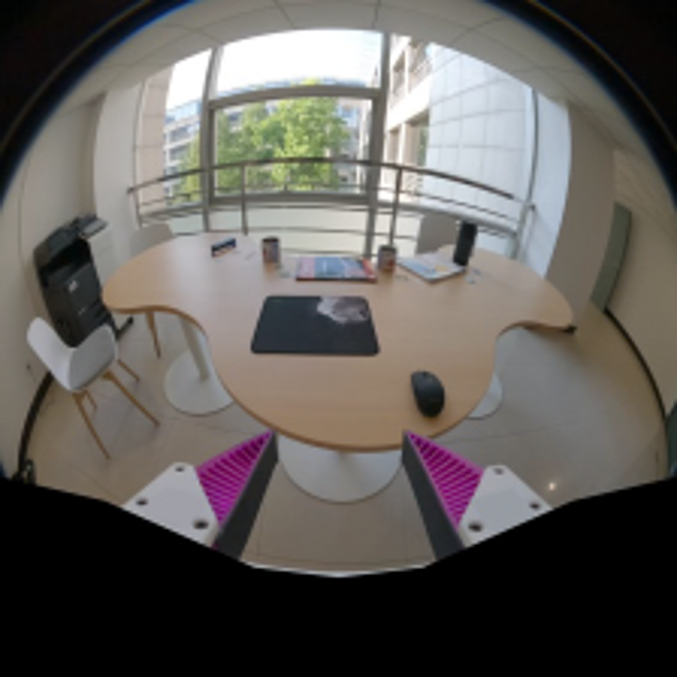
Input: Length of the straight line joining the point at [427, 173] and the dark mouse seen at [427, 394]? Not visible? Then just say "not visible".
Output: 2052 millimetres.
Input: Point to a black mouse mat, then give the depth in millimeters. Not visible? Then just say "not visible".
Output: [315, 324], 668 millimetres
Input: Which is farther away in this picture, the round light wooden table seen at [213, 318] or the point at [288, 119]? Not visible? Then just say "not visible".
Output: The point at [288, 119].
